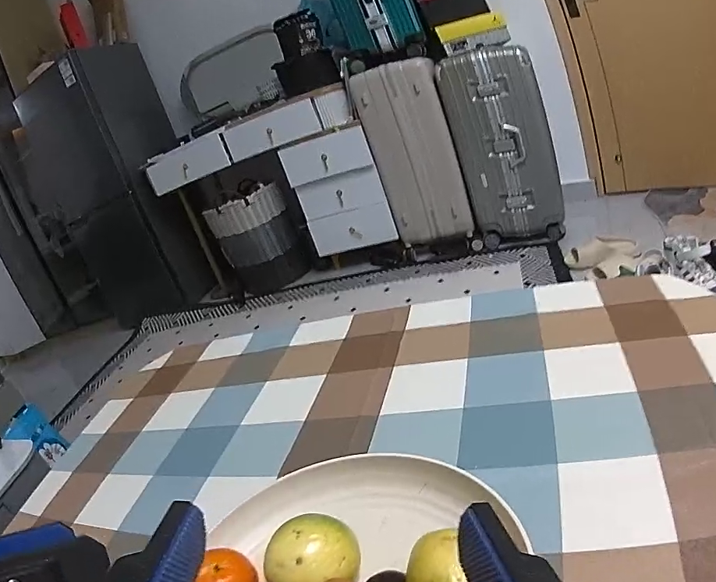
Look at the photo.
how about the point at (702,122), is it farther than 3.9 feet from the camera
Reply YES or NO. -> YES
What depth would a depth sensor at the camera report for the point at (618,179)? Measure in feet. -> The camera is 7.0 feet from the point at (618,179).
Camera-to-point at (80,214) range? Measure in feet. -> It's roughly 7.4 feet from the lens.
